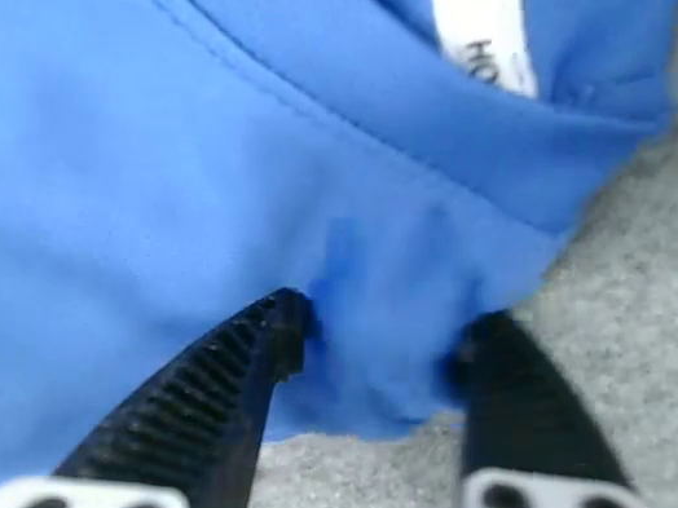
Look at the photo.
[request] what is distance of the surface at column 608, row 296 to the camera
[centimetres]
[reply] The depth is 11.7 cm.
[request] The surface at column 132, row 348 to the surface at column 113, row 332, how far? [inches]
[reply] Somewhere around 0.2 in.
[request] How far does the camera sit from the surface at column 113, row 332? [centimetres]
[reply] About 14.1 cm.
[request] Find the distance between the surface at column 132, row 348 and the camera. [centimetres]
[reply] Estimated at 14.2 cm.
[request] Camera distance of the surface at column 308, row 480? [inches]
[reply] Depth: 5.8 in.
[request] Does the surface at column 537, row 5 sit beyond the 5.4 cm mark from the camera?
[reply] Yes
